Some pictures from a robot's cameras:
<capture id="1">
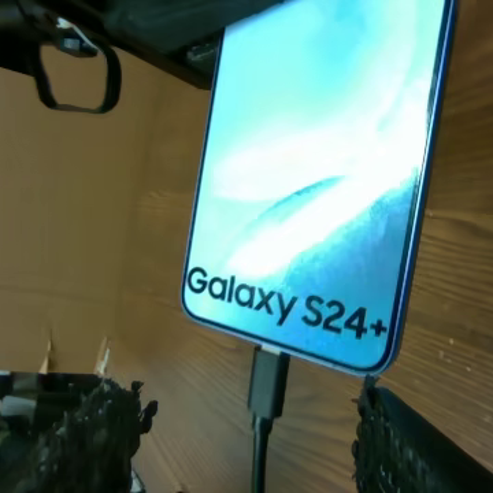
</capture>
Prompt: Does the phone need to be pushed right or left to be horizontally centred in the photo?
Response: Left.

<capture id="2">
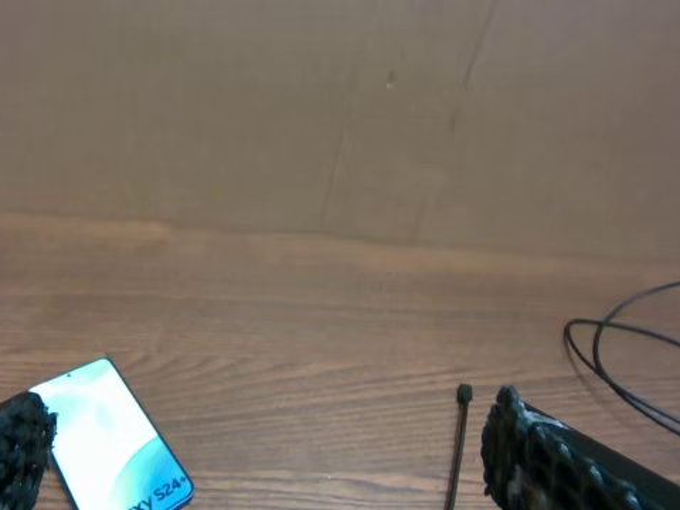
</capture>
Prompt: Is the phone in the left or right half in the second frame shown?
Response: Left.

